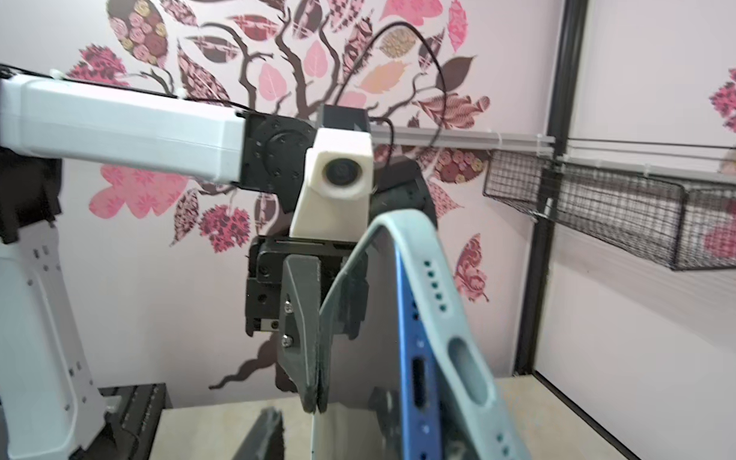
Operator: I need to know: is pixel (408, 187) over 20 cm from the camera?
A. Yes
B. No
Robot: A
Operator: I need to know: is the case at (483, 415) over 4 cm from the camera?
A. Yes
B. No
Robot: A
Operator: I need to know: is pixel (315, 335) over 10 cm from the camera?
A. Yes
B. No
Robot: A
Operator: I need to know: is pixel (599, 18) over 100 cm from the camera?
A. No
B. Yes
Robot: A
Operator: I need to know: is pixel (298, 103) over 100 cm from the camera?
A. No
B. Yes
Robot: A
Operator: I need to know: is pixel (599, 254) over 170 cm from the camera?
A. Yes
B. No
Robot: B
